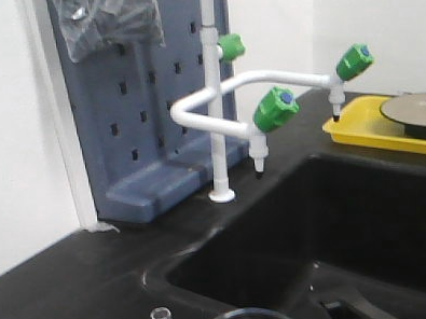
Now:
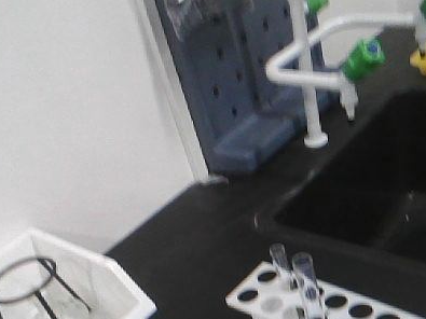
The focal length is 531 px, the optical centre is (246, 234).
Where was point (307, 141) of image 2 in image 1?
[213, 196]
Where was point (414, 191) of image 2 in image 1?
[321, 261]
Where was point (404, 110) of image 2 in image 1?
[315, 175]
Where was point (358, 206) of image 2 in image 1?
[262, 270]
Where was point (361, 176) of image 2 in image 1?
[268, 238]
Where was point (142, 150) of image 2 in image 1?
[16, 185]
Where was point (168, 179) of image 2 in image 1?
[46, 222]
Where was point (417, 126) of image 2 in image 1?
[327, 193]
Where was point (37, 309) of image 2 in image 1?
out of view
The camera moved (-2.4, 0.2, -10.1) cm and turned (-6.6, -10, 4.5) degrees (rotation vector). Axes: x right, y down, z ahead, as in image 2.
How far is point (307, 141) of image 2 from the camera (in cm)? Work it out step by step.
In image 1: (213, 196)
Lens distortion: small
With the camera's turn undone = (213, 196) rotated by (6.6, 10, -4.5) degrees = (301, 132)
Parallax in y = 132 - 141 = -9 px, too small to triangulate
Estimated depth ≈ 100.5 cm
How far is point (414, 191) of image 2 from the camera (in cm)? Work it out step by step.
In image 1: (321, 261)
Lens distortion: small
With the camera's turn undone = (321, 261) rotated by (6.6, 10, -4.5) degrees = (419, 190)
Parallax in x = 419 - 414 = 5 px, too small to triangulate
Estimated depth ≈ 119.1 cm
